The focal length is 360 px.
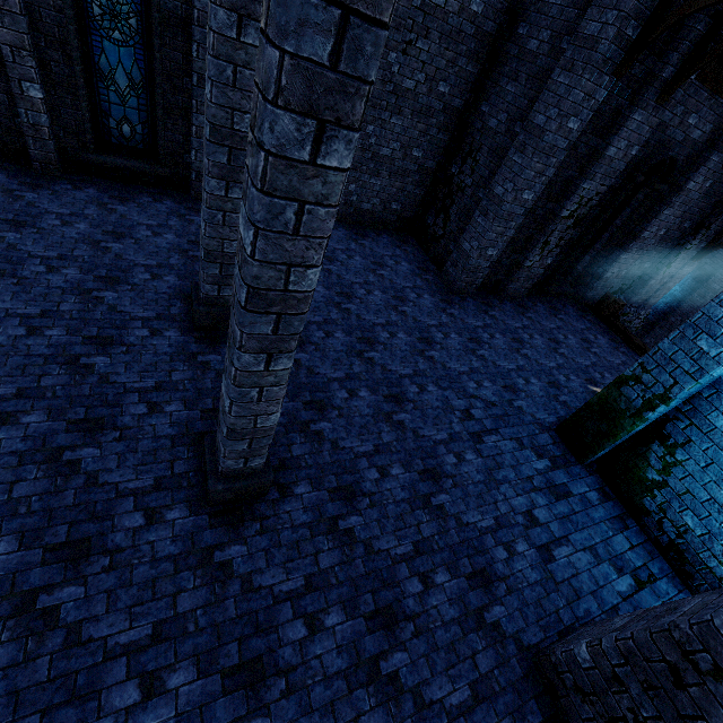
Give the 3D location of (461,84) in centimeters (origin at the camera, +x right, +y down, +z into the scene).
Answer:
(255, -707, 921)

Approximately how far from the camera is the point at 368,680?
369cm

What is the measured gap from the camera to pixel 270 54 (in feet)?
5.23

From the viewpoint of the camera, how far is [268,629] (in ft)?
12.2

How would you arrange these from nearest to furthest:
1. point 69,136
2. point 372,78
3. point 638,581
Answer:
1. point 372,78
2. point 638,581
3. point 69,136

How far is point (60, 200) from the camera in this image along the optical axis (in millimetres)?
7328

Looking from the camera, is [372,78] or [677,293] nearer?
[372,78]

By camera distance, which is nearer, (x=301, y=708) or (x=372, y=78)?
(x=372, y=78)

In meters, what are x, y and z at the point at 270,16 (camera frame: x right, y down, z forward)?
(-0.39, -1.49, 1.56)

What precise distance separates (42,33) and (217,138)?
5.61 metres

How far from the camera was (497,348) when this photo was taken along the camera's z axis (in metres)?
8.95

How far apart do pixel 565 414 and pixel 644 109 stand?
671 centimetres

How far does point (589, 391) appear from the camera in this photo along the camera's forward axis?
897cm

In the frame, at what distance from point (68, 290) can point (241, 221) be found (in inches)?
209

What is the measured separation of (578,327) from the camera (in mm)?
11445

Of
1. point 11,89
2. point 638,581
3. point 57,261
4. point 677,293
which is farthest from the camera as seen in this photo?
point 677,293

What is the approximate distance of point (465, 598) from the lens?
15.0ft

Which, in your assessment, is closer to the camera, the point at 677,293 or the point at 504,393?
the point at 504,393

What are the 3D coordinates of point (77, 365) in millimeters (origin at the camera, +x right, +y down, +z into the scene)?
(-3933, 55, 5004)

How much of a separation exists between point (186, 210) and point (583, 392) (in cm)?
1054

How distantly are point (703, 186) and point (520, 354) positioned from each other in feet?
24.6

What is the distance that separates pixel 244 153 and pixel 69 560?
4.85 m

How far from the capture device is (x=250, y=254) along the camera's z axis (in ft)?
7.22
